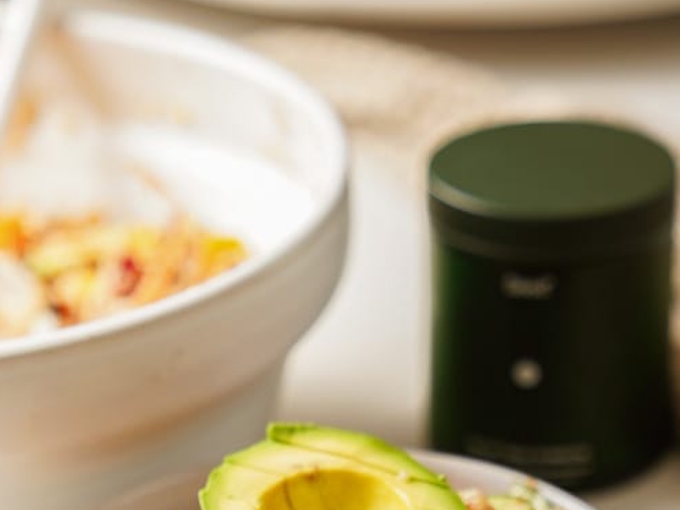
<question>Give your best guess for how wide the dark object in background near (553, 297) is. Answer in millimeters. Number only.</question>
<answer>59</answer>
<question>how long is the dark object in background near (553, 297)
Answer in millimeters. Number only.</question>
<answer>91</answer>
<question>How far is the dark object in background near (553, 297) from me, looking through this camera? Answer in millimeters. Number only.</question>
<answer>778</answer>
